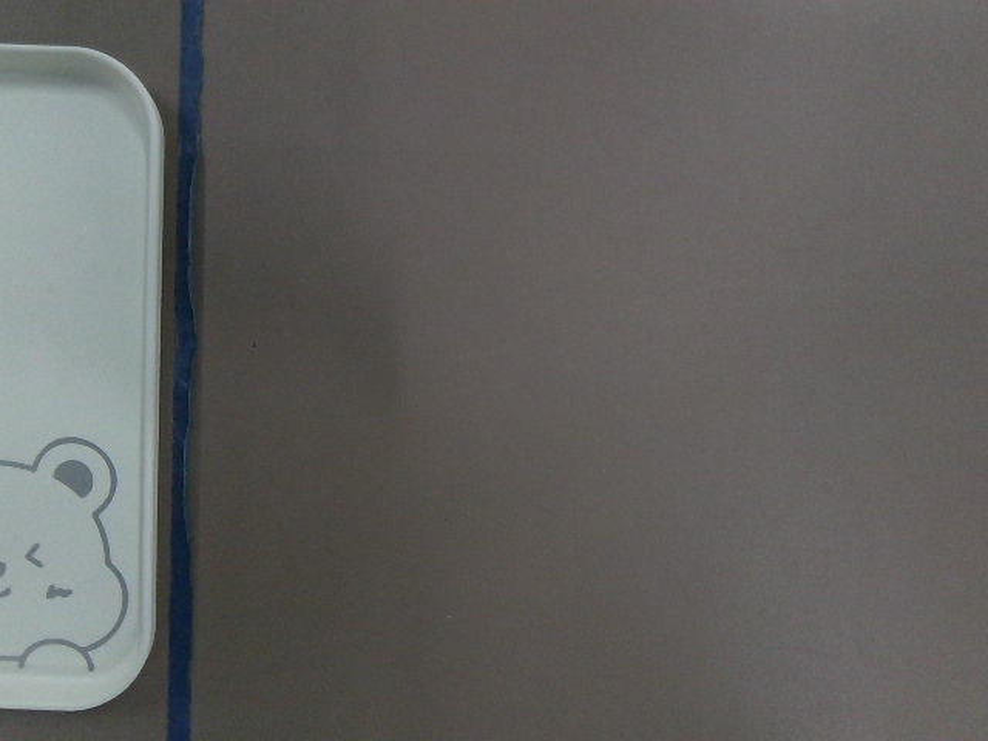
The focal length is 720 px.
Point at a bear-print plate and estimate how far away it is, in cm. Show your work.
Pixel: (77, 309)
Edge pixels: (82, 48), (82, 709)
Size in pixels = 709 − 48 = 661 px
True size ≈ 27.0 cm
Distance = focal length × true size ÷ size in pixels = 720 × 27.0 ÷ 661 = 29.4 cm
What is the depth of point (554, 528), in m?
0.312
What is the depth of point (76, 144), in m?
0.293
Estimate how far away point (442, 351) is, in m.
0.306
